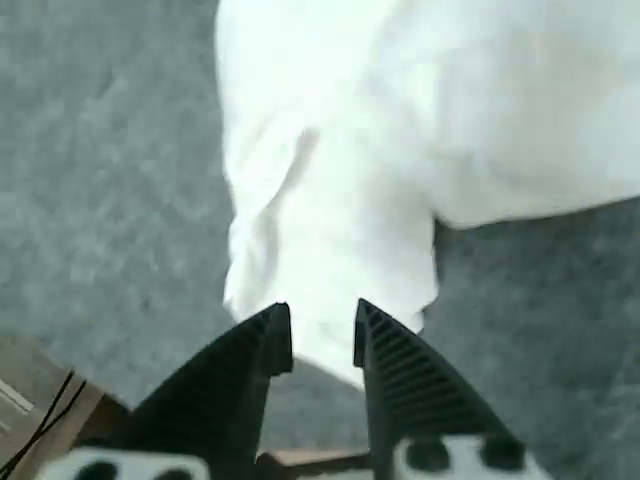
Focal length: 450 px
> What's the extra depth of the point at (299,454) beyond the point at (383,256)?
0.042 metres.
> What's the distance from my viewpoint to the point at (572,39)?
0.185 metres.
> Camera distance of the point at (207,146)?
0.199 metres.
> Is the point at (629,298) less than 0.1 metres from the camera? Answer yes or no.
No.
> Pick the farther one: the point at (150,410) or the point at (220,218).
The point at (220,218).
